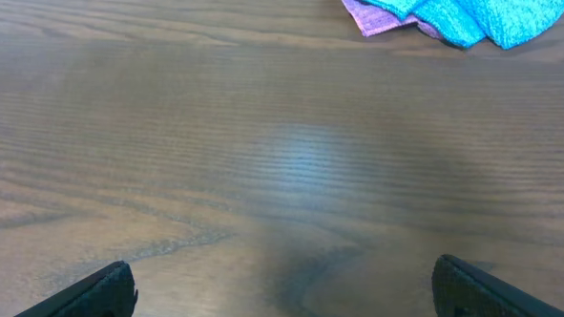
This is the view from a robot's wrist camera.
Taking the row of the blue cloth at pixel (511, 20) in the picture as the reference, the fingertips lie below it.
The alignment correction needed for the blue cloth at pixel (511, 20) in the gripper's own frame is 194mm right and 79mm up.
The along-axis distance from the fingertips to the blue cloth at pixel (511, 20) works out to 214mm.
